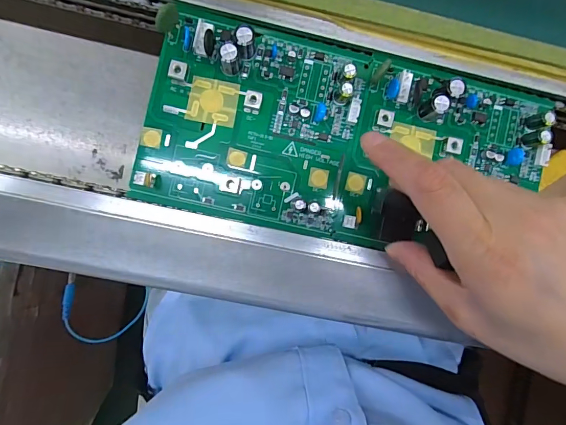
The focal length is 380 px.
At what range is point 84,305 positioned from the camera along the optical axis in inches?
25.00

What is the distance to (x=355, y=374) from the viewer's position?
23.8 centimetres

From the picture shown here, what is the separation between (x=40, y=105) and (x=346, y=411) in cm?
33.9

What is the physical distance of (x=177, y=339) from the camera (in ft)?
1.171

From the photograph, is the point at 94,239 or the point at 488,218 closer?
the point at 488,218

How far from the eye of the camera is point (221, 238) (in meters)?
0.230

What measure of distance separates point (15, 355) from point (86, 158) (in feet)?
1.173

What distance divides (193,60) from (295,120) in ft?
0.244

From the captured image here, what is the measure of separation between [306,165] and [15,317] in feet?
1.570

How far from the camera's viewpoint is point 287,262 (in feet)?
0.759

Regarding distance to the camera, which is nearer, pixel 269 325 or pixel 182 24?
pixel 182 24

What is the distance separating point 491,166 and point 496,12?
0.134m

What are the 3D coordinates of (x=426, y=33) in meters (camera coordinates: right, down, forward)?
(0.090, -0.112, 0.230)

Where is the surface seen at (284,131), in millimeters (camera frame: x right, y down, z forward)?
(1, -52, 241)

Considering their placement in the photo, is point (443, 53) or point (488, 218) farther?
point (443, 53)

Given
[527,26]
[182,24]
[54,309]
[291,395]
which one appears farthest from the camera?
[54,309]

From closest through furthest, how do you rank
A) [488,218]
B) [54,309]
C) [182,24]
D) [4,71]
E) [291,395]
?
[488,218], [291,395], [182,24], [4,71], [54,309]

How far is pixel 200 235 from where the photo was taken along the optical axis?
9.04 inches

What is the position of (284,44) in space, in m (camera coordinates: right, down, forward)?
(0.001, -0.108, 0.240)

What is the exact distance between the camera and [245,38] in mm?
218

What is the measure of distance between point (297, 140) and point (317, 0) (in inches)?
3.38

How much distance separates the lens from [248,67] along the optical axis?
0.239 m

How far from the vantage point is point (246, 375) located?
0.220 m
